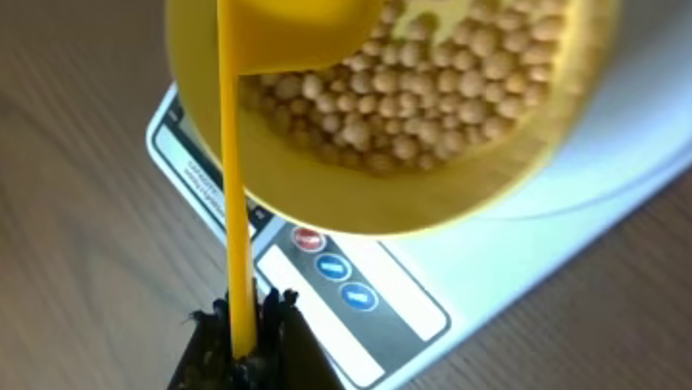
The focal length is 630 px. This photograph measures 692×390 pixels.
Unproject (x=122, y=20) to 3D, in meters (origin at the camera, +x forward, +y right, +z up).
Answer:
(0.290, -0.110, 0.086)

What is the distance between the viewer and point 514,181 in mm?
146

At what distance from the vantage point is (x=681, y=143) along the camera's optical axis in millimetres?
177

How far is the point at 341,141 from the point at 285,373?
5.12 inches

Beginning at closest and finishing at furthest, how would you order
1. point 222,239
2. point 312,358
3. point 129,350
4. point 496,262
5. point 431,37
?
1. point 312,358
2. point 431,37
3. point 496,262
4. point 222,239
5. point 129,350

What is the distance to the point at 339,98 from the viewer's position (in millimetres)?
195

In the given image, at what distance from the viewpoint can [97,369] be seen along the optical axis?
13.43 inches

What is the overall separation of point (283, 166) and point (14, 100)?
22.8 centimetres

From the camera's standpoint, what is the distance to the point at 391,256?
0.762ft

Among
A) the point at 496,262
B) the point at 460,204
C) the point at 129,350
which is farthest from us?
the point at 129,350

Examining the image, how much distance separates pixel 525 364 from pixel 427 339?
1.46 inches

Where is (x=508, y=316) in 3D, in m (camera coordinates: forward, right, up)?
(0.242, 0.057, -0.043)

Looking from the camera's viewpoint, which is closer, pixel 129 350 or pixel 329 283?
pixel 329 283

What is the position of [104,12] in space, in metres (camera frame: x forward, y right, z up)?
(0.293, -0.121, 0.092)

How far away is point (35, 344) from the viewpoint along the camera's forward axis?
0.361 m

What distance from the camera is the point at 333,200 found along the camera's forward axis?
0.181m

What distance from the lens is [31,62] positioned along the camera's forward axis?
0.321m

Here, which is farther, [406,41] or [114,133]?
[114,133]

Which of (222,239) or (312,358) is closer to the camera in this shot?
(312,358)

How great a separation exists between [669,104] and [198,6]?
0.132m

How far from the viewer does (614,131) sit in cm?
18.1

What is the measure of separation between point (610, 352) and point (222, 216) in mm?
150

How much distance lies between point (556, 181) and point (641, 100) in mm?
30
